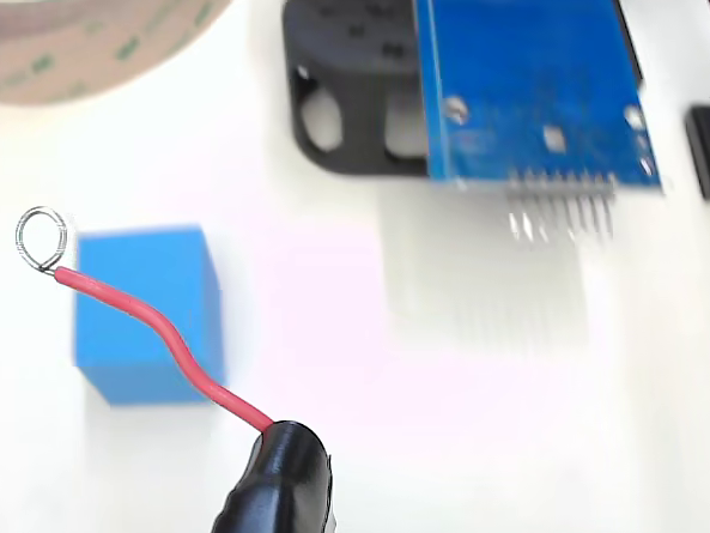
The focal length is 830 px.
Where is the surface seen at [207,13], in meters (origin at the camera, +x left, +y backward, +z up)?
(0.080, -0.419, 0.136)

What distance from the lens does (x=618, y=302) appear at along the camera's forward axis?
0.34 metres

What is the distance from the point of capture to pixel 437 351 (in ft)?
1.09

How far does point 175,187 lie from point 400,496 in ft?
0.56

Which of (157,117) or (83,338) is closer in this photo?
(83,338)

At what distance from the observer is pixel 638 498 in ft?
1.00

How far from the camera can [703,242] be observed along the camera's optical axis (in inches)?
14.04

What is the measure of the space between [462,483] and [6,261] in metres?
0.23

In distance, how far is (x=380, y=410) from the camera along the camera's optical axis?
322 mm

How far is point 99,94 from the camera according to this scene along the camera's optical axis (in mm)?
393

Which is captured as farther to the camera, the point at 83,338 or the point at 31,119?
the point at 31,119

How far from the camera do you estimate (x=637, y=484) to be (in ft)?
1.01

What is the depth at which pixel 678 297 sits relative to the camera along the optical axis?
1.129 feet

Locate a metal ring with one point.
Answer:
[42, 237]

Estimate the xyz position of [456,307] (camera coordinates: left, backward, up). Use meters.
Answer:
(-0.042, -0.342, -0.017)

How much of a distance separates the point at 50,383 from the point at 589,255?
241mm

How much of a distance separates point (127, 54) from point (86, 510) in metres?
0.23
